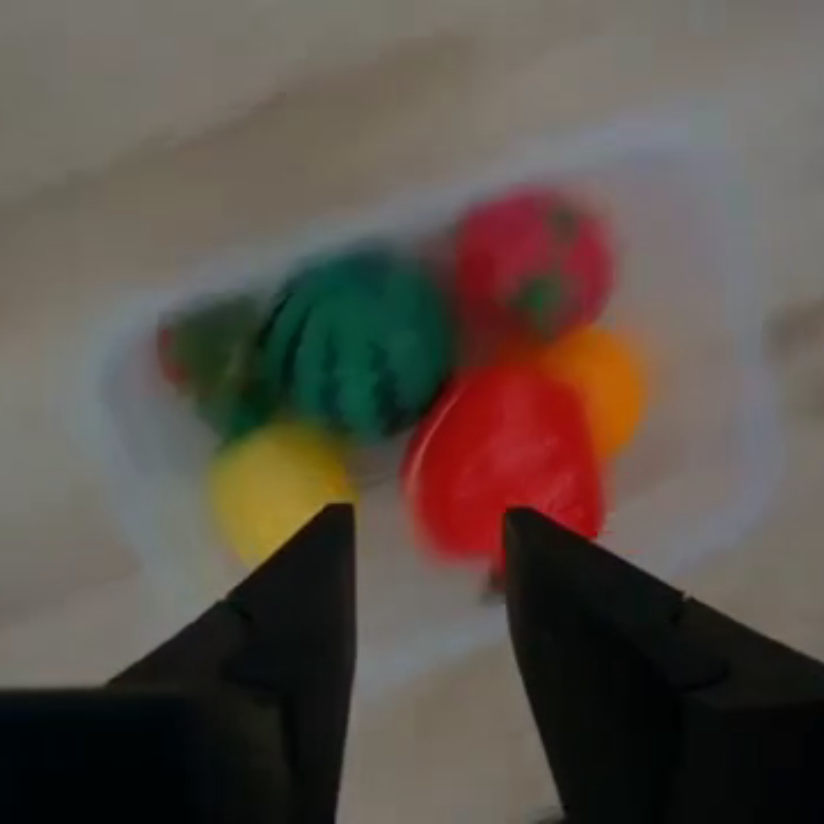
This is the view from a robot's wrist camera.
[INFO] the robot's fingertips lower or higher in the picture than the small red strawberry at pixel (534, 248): lower
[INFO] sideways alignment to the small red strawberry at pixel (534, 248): 3.4 cm to the right
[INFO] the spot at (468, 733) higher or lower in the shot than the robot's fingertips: lower
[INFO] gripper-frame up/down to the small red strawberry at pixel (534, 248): 3.1 cm up
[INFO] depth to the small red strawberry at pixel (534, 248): 19.4 cm
